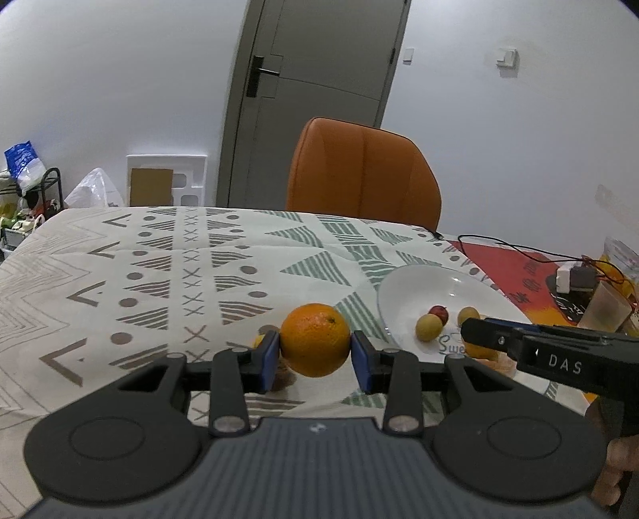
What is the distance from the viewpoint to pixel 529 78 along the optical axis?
2.212 feet

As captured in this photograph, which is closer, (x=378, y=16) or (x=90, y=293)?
(x=90, y=293)

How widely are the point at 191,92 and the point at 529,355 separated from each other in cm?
165.4

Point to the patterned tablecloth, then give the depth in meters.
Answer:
(160, 280), 0.272 meters

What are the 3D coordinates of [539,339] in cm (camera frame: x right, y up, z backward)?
(11.9, -3.9, -12.3)

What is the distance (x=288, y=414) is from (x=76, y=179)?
1.82 m

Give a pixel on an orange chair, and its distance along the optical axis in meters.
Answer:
(362, 172), 0.776 meters

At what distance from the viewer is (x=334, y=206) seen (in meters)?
0.73

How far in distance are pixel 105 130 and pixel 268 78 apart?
3.062ft

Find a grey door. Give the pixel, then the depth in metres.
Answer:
[316, 100], 1.460 metres

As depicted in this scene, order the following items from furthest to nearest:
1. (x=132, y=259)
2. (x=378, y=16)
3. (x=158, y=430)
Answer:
(x=378, y=16)
(x=132, y=259)
(x=158, y=430)

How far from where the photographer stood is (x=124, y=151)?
1.28 metres

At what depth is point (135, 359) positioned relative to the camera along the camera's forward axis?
7.27 inches

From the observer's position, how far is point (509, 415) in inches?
2.12

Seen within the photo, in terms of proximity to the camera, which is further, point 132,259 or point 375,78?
point 375,78

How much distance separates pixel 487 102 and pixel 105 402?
4.245 feet

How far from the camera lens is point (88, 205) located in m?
1.14

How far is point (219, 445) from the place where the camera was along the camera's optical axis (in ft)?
0.17

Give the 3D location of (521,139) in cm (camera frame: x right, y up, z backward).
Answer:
(71.0, 44.1, -77.9)

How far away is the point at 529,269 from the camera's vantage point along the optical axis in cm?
55.9
